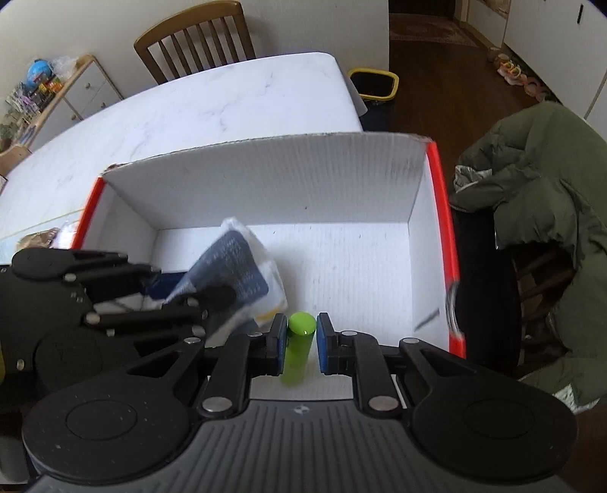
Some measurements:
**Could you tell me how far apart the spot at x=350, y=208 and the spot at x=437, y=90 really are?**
1665 mm

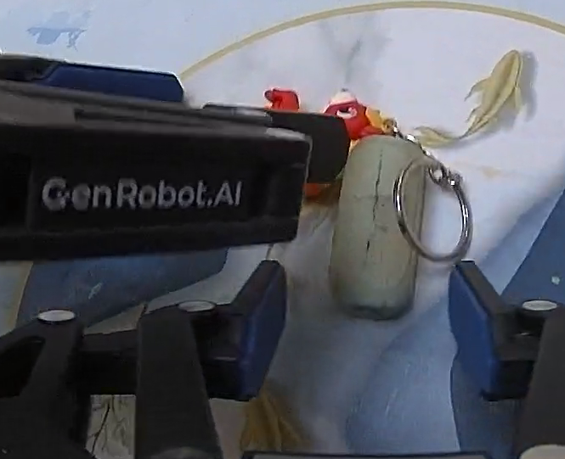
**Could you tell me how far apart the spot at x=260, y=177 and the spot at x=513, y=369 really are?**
56 mm

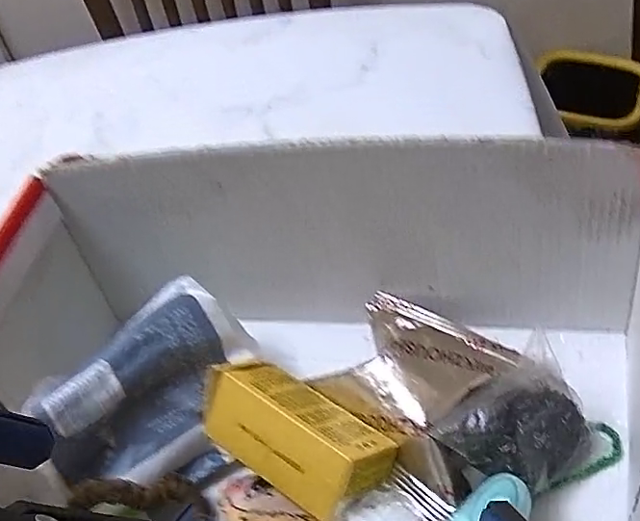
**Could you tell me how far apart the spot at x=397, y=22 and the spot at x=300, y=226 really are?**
327 mm

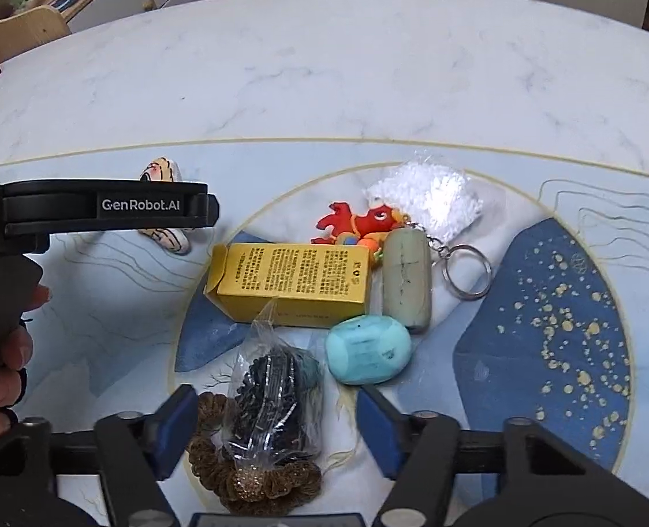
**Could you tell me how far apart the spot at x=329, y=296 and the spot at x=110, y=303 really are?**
143 mm

